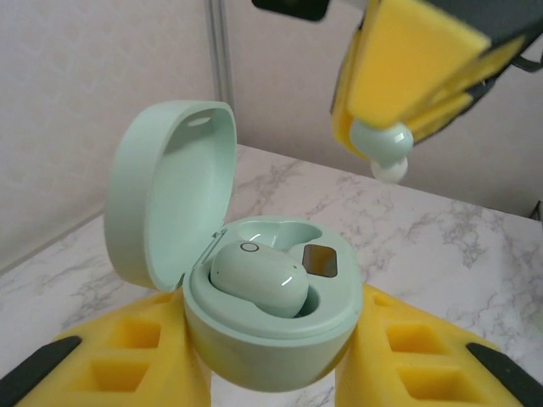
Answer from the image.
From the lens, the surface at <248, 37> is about 0.765 m away.
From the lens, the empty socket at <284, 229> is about 0.104 m away.
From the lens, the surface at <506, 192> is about 0.642 m away.
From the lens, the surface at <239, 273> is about 0.065 m away.
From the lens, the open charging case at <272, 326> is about 0.057 m away.
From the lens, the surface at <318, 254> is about 0.086 m away.
